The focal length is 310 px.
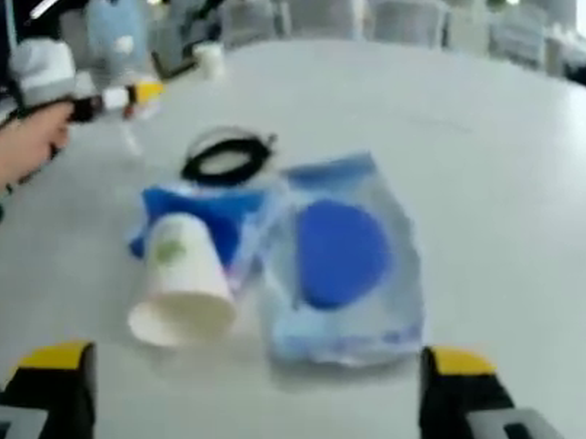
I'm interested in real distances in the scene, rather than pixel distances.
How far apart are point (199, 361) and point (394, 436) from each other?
0.466 ft

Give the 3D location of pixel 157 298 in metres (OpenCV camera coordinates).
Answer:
(-0.080, 0.049, 0.169)

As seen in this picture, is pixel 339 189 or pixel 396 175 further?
pixel 396 175

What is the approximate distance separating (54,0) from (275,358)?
241.31 inches

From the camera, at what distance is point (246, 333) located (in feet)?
0.695

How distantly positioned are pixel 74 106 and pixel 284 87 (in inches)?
16.39

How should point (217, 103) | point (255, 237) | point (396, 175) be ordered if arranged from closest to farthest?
point (255, 237) < point (396, 175) < point (217, 103)

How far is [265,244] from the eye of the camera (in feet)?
0.851

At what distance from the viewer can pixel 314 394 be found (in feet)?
0.575

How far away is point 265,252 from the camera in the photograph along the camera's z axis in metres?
0.258

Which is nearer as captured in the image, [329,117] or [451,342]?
[451,342]

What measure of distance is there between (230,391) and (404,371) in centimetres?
11.6

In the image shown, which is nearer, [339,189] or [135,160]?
[339,189]

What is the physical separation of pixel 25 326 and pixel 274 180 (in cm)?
30.8

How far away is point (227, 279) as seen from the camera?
23.5 centimetres

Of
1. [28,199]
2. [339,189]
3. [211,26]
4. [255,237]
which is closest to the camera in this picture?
[255,237]

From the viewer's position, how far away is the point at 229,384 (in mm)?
183

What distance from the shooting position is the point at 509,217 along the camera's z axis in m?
0.267

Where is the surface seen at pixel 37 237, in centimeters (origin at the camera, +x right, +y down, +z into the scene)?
(-34.4, 2.8, 31.4)

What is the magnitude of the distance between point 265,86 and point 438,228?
18.85 inches

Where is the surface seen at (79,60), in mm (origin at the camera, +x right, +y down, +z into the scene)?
(-3423, -2653, 3685)

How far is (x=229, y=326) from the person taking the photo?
0.684 ft

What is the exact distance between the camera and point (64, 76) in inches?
9.14
